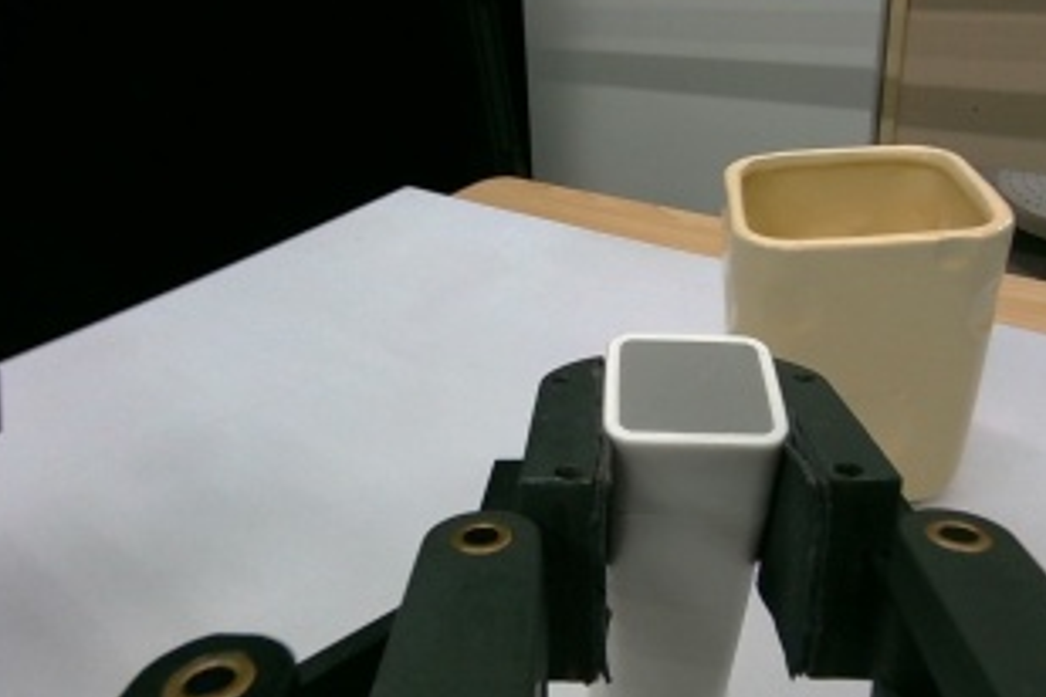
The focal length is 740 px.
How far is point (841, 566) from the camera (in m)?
0.076
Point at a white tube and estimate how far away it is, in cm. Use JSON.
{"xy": [682, 641], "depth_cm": 10.2}
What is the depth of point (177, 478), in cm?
32.6
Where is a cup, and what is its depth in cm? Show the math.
Position in the image: (898, 312)
Edges: (729, 323), (990, 323)
Size in pixels = 990 - 729 = 261 px
Real size ~ 7.7 cm
Depth = focal length * real size / size in pixels = 740 * 7.7 / 261 = 21.8 cm
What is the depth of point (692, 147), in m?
1.602
